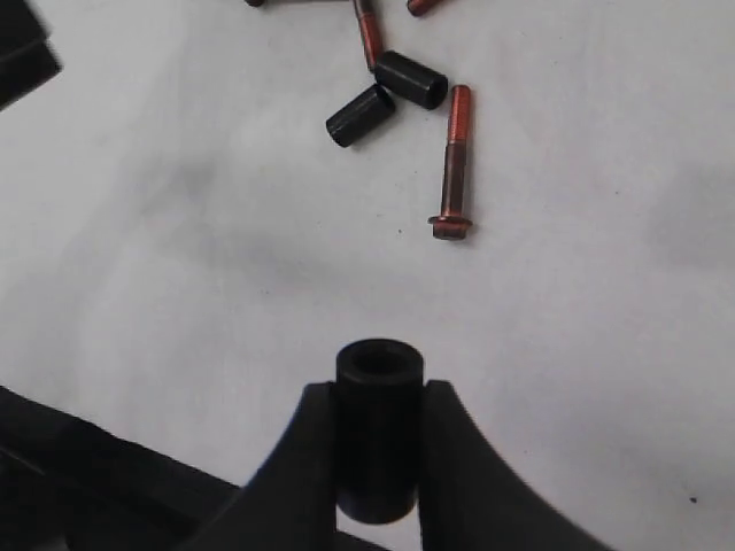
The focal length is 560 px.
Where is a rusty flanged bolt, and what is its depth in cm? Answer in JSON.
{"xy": [450, 224], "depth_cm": 26.1}
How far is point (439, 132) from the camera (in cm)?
28.1
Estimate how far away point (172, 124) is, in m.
0.38
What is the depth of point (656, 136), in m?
0.23
